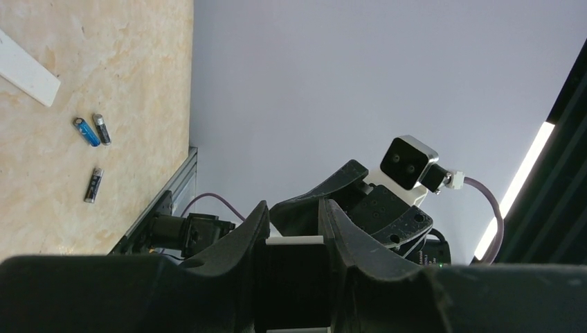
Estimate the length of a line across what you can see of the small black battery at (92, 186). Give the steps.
Physical size ≈ 4.3 cm
Edges: (88, 202), (99, 168)
Size in the image = sqrt((99 - 88)^2 + (202 - 168)^2) = 36 px
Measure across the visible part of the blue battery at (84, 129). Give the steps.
Physical size ≈ 4.0 cm
Edges: (75, 118), (98, 145)
Size in the image = sqrt((98 - 75)^2 + (145 - 118)^2) = 35 px
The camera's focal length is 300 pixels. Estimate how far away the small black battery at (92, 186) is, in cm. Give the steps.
Depth = focal length * physical size / size in the image = 300 * 4.3 / 36 = 35.8 cm
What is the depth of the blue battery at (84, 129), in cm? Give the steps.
Depth = focal length * physical size / size in the image = 300 * 4.0 / 35 = 34.3 cm
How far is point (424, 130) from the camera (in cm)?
81.8
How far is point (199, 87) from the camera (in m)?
0.760
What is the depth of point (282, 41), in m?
0.721
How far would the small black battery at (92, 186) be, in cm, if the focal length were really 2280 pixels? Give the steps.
Depth = focal length * physical size / size in the image = 2280 * 4.3 / 36 = 272.3 cm
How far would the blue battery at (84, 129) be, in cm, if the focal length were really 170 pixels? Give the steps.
Depth = focal length * physical size / size in the image = 170 * 4.0 / 35 = 19.4 cm
